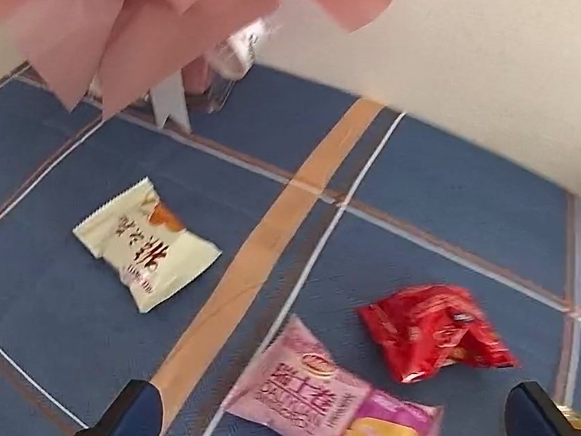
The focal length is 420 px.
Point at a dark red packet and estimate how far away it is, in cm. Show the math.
Location: (426, 329)
Endpoints: (429, 285), (442, 367)
Apparent size = √((442 - 429)² + (367 - 285)²) = 83 px
True size ≈ 4.7 cm
Depth = focal length · true size / apparent size = 420 · 4.7 / 83 = 23.8 cm
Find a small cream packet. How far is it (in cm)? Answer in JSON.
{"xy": [132, 232], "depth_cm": 24.9}
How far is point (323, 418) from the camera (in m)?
0.191
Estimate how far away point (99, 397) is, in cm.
20.3
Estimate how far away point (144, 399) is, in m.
0.092
